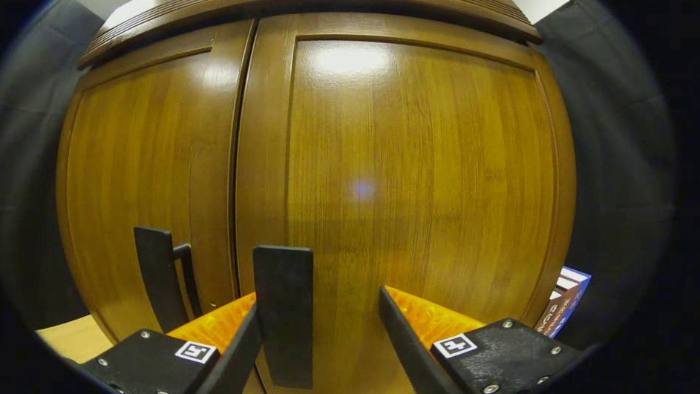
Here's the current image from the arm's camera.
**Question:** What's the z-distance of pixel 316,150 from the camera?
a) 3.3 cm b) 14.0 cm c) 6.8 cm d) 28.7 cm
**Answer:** b

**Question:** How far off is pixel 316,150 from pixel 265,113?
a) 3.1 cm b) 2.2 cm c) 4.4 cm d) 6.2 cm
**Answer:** c

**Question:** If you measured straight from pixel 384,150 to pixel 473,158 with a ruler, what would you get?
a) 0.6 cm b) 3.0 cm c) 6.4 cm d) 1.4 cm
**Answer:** c

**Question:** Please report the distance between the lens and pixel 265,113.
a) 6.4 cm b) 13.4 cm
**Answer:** b

